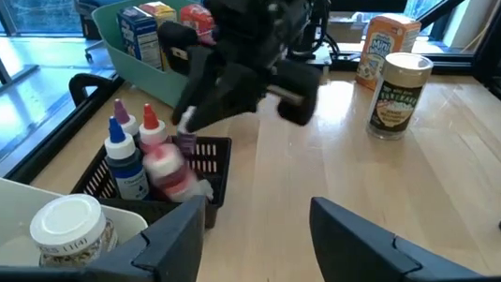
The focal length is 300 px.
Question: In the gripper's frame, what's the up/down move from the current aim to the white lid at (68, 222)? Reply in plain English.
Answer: 2 inches down in the wrist view.

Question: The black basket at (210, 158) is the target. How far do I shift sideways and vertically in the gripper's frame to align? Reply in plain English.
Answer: Move 1 inch left and 3 inches down.

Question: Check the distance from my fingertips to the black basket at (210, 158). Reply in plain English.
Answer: The black basket at (210, 158) is 11 inches away.

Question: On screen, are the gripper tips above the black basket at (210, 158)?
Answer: Nope.

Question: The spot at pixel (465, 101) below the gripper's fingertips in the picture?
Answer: Nope.

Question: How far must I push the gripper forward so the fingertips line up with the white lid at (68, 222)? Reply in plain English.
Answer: Close to 3 inches.

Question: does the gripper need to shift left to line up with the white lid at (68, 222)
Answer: Yep

